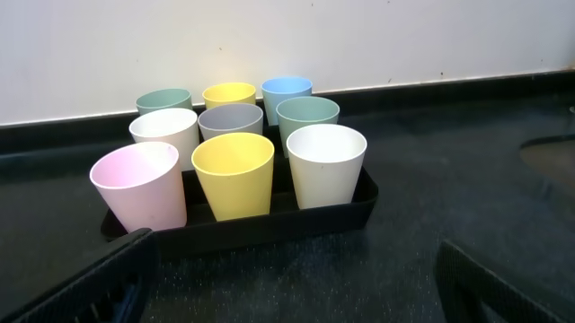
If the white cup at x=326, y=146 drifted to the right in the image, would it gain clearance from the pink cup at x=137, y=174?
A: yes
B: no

A

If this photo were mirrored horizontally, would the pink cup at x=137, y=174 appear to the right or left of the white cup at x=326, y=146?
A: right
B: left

A

